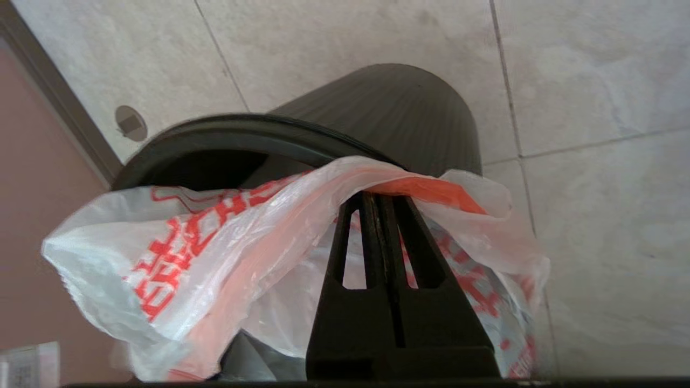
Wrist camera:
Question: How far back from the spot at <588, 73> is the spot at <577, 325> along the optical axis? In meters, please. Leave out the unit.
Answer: 0.146

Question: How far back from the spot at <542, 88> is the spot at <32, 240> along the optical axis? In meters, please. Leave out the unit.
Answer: 0.159

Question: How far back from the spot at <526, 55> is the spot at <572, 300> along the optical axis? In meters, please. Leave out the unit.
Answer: 0.122

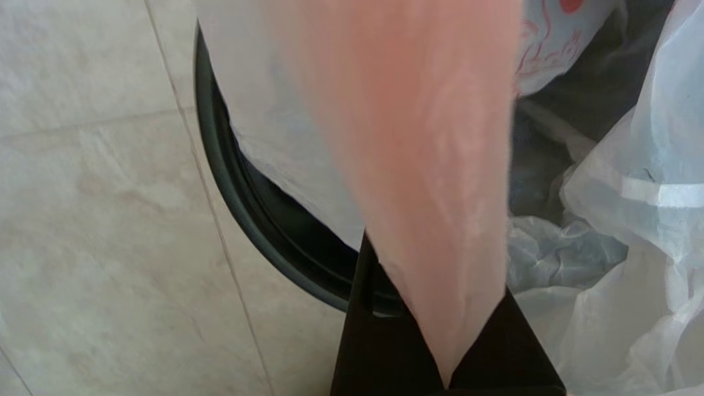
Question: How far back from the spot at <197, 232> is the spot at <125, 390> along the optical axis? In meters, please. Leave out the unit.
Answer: 0.084

